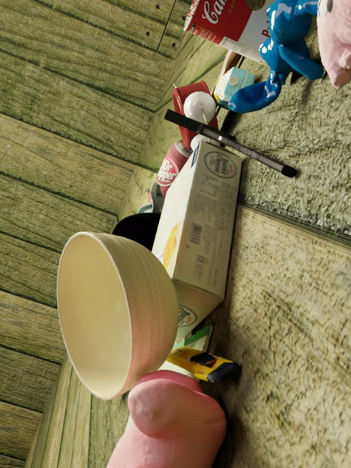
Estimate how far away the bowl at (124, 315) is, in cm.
54.9
